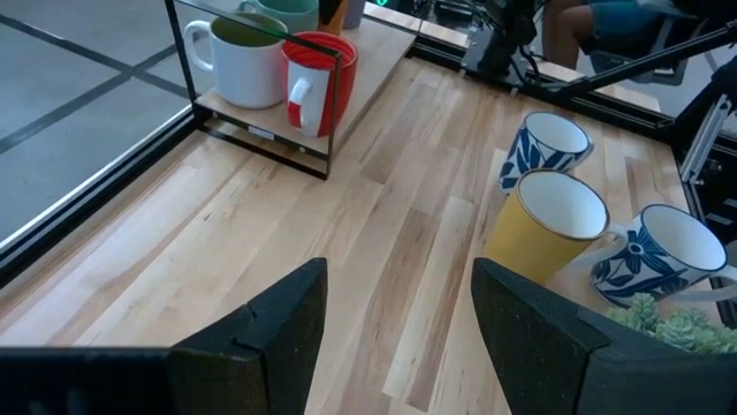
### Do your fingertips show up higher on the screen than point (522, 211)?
No.

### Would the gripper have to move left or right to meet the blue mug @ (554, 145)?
Right.

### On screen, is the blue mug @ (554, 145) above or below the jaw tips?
Above.

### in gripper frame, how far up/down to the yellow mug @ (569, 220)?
Down by 3.3 inches.

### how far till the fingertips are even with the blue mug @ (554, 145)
14.9 inches.

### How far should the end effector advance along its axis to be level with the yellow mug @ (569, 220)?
10.2 inches.

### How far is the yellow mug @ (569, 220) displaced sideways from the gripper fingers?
Right by 7.6 inches.

